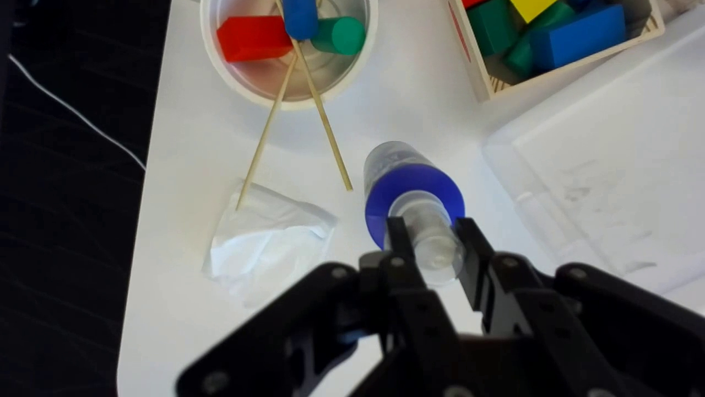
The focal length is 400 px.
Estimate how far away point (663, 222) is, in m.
0.314
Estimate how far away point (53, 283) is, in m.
1.395
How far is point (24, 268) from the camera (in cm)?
140.2
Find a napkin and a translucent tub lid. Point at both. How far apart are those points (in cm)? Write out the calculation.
Napkin: pixel (270, 247), depth ~ 41.3 cm
Translucent tub lid: pixel (617, 165), depth ~ 36.4 cm
Gap in the image plane ~ 33.2 cm
Depth gap = 41.3 - 36.4 = 4.9 cm
Total distance = sqrt(gap in the image plane**2 + depth gap**2) = sqrt(33.2**2 + 4.9**2) = 33.6 cm
